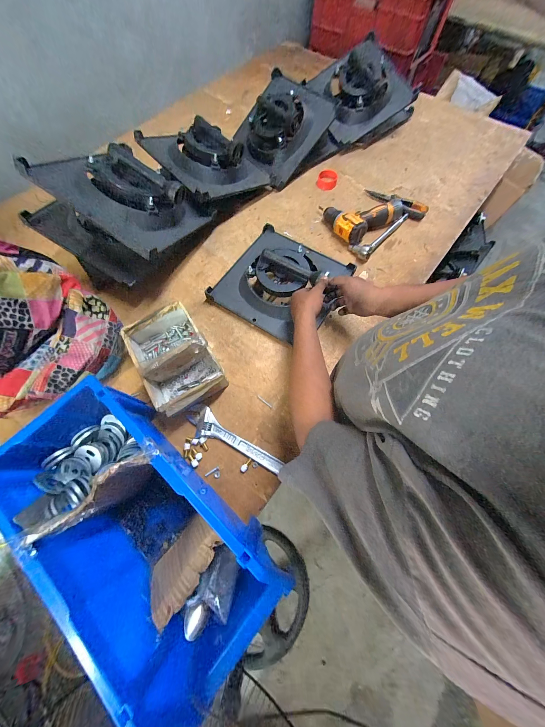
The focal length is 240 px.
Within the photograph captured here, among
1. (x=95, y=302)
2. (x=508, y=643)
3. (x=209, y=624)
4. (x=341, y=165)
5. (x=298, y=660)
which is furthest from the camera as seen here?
(x=298, y=660)

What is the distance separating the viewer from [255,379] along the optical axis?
0.582 m

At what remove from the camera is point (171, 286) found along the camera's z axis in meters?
0.667

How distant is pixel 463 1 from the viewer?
57.94 inches

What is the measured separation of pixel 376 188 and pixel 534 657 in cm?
103.8

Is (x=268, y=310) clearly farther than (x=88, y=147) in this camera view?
No

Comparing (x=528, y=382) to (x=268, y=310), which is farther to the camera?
(x=268, y=310)

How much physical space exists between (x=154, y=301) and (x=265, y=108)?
73.2cm

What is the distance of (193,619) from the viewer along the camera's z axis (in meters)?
0.386

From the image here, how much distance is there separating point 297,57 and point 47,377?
1.726 metres

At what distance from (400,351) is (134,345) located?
570 millimetres

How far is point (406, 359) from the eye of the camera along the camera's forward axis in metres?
0.232

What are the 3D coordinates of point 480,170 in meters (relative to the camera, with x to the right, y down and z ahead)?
(0.725, -0.671, 0.836)

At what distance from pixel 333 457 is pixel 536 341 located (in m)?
0.186

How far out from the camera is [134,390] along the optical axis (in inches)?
22.33

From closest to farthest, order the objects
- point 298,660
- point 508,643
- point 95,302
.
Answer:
point 508,643, point 95,302, point 298,660

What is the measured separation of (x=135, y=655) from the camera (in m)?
0.320

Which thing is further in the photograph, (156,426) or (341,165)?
(341,165)

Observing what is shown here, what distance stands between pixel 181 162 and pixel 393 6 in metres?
1.307

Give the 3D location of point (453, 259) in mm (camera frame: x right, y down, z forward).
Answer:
(838, -479, 1109)

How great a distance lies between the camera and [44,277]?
432 millimetres

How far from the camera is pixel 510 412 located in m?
0.144

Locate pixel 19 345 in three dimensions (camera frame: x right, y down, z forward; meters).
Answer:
(-0.459, -0.033, 0.436)
